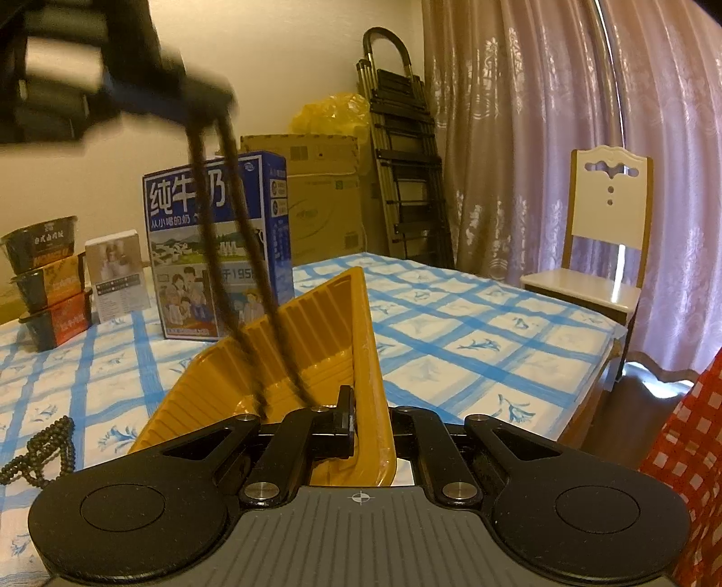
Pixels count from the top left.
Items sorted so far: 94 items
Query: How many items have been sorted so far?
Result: 94 items
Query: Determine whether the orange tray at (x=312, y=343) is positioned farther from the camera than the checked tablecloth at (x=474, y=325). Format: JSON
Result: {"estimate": false}
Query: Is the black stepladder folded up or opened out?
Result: folded up
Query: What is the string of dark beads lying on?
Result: the tablecloth
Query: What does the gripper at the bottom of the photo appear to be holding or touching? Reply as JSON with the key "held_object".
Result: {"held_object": "orange-yellow ribbed container"}
